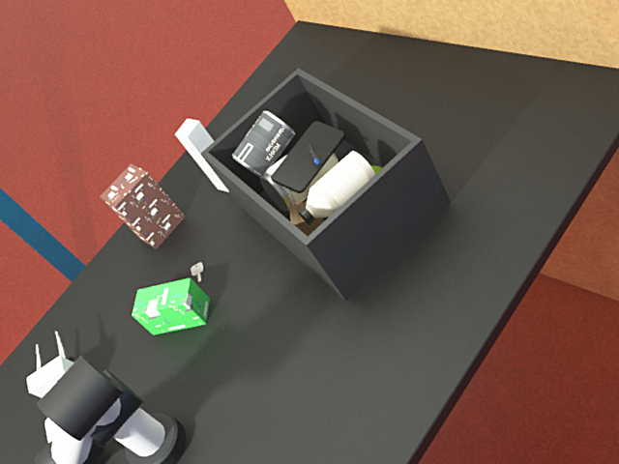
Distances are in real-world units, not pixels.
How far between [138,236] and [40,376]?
15.23 inches

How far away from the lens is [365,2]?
173.2 centimetres

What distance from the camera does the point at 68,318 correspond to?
1642 millimetres

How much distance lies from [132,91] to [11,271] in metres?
1.087

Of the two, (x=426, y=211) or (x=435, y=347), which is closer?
(x=435, y=347)

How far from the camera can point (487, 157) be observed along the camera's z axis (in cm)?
142.2

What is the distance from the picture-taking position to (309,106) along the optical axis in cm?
158.7

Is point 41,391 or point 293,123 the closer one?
point 41,391

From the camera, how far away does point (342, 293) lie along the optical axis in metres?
1.343

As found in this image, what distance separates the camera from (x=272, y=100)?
152.7 centimetres

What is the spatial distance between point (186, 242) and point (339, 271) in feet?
1.469

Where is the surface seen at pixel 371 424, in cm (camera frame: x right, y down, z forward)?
(9.6, 29.7, 119.2)

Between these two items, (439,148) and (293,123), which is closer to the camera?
(439,148)

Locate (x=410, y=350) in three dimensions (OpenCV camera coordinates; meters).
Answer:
(0.162, 0.190, 1.243)

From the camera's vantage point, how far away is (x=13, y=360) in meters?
1.636

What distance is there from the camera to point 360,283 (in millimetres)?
1357

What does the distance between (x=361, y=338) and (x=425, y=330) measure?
0.363ft
